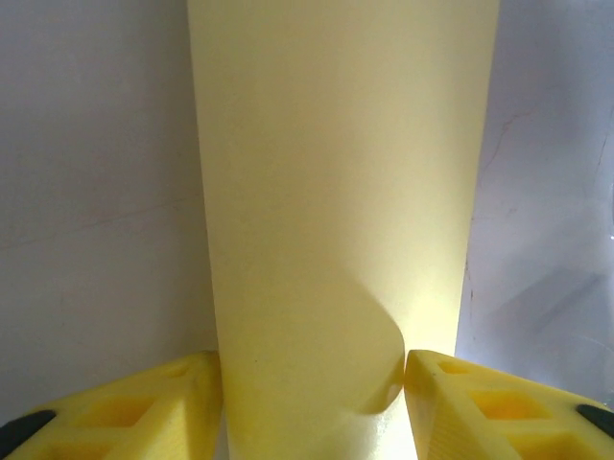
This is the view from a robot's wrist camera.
Can you tell if the spot at (138, 147) is more than 40 mm away from the camera?
Answer: yes
Find the depth of the spot at (66, 425). Answer in millimeters.
Answer: 61 mm
From the spot at (138, 147), how far is the spot at (463, 389) in millimeters?
Answer: 87 mm
